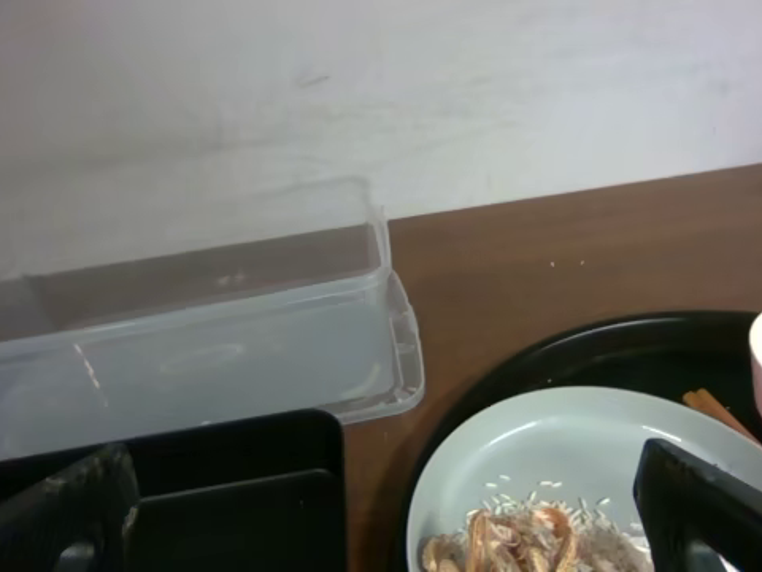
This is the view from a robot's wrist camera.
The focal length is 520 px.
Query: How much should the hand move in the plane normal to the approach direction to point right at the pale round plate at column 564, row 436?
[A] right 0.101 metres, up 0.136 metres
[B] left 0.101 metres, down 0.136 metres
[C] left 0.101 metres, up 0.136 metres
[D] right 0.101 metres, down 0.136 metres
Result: D
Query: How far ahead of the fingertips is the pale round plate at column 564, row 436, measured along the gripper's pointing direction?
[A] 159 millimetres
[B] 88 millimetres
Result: A
